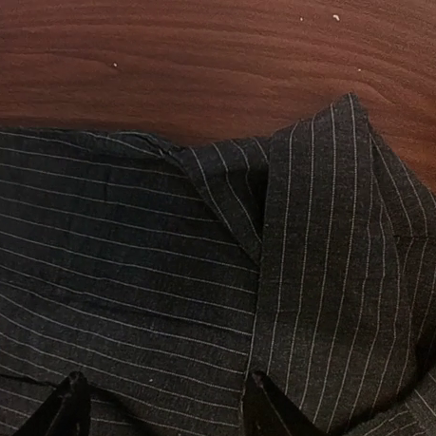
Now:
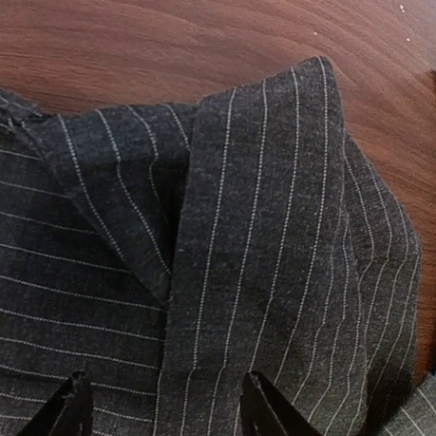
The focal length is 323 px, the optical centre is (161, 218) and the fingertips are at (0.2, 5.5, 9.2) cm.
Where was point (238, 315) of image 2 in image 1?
[307, 270]
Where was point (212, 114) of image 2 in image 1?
[280, 141]
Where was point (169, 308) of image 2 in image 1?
[261, 265]
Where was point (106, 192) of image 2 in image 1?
[220, 190]
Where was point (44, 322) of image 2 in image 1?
[179, 278]
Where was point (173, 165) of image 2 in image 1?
[259, 173]
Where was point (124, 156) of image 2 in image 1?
[230, 168]
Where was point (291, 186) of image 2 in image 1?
[333, 181]
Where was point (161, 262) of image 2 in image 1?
[255, 235]
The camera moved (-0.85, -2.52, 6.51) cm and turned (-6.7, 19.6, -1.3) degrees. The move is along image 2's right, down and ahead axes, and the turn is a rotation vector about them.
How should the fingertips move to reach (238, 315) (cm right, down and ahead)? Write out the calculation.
Match in image 1: (307, 270)
Lens distortion: significant, but it mostly cancels in the depth
Without the rotation = (307, 270) rotated by (6.7, -19.6, 1.3) degrees = (186, 230)
Shift in y = 230 − 315 = -85 px
Pixels from centre = 230 − 218 = 12 px
Depth = (focal length × move down − pixels from centre × move ahead) ÷ shift = (323 × (-2.52) − 12 × 6.51) ÷ (-85) = (-813.96 − 78.12) ÷ (-85) = -892.08 ÷ (-85) = 10.5 cm
Right of the camera ≈ 2.6 cm
Down from the camera ≈ 3.3 cm
Offset = (right, down, depth) − fingertips = (2.6, 3.3, 10.5) − (0.2, 5.5, 9.2) = (2.4, -2.2, 1.3) cm
Between the fingers? no
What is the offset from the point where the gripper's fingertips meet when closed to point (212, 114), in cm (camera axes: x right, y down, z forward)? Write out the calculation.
Match in image 1: (280, 141)
Lens distortion: too large to triangulate
Depth ≈ 9.9 cm
Right of the camera = (x − centre x) × depth ÷ focal length = (212 − 161) × 9.9 ÷ 323 = 1.6 cm
Down from the camera = (y − centre y) × depth ÷ focal length = (114 − 218) × 9.9 ÷ 323 = -3.2 cm
Offset = (right, down, depth) − fingertips = (1.6, -3.2, 9.9) − (0.2, 5.5, 9.2) = (1.4, -8.7, 0.7) cm
Between the fingers? no
